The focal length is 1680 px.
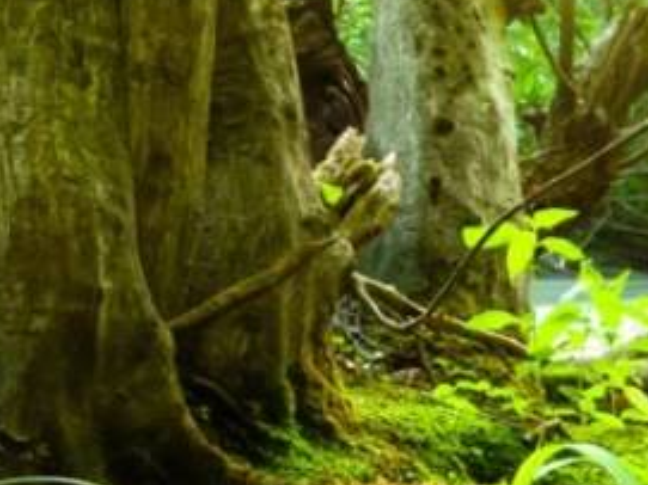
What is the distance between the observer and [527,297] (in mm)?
5353

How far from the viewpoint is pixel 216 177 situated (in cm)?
312

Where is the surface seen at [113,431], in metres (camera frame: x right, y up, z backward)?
(-0.34, -0.30, -2.75)

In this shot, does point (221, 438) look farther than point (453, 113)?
No

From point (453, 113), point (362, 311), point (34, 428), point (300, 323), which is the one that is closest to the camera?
point (34, 428)

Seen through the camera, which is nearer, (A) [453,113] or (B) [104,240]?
(B) [104,240]

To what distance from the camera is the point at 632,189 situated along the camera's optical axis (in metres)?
14.0

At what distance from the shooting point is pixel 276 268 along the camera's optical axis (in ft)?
10.0

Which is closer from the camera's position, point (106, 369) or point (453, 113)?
point (106, 369)

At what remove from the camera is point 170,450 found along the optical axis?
2.80 metres

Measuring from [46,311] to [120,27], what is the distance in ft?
1.66

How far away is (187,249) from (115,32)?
1.39 feet

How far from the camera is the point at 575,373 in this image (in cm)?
415

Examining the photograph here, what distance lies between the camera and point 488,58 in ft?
18.3

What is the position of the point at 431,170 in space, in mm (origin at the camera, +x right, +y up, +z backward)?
(343, 229, -5356)

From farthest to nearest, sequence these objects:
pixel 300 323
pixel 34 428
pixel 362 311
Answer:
pixel 362 311, pixel 300 323, pixel 34 428

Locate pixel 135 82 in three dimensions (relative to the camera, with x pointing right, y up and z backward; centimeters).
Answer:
(-31, 27, -286)

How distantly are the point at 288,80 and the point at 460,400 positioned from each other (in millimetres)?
931

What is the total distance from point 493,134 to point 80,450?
298 cm

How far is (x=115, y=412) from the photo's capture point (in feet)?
9.02

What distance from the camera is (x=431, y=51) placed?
5512 millimetres

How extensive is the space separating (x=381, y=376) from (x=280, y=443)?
1238mm

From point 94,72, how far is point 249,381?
0.64 metres
